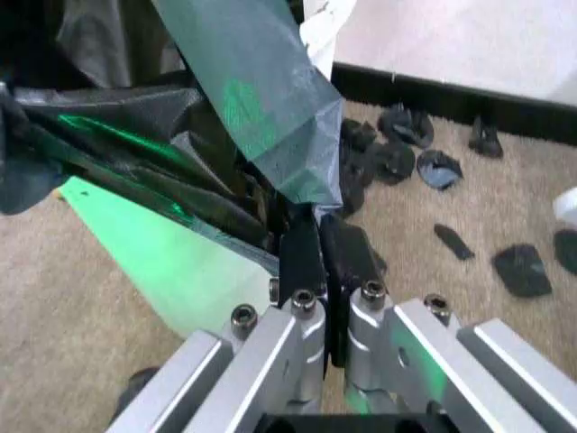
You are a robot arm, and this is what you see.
Operator: For this image, determine the depth of the spot at (490, 176).
A: 95.3 cm
B: 44.5 cm
Robot: B
Operator: If you stretched a string from the spot at (413, 41) straight to the spot at (490, 176), how long would it be?
A: 19.9 cm
B: 42.6 cm
C: 196.3 cm
D: 91.5 cm
Robot: A
Operator: Can you tell me whether the spot at (517, 232) or the spot at (413, 41) is closer to the camera?
A: the spot at (413, 41)
B: the spot at (517, 232)
Robot: B
Operator: How far is the spot at (441, 69) from me, looking through this camera?
A: 28.4 cm
B: 10.2 cm
C: 17.0 cm
D: 47.4 cm
Robot: D
Operator: Work out how far the spot at (402, 143) is from the camera's viewpoint.
A: 94.4 cm
B: 24.0 cm
C: 47.6 cm
Robot: C
Operator: Can you tell how far the spot at (524, 90) is from the camera?
A: 67.4 cm
B: 30.7 cm
C: 45.5 cm
Robot: C
Operator: Give the depth of the spot at (462, 65) relative to the camera.
A: 22.4 cm
B: 46.1 cm
Robot: B
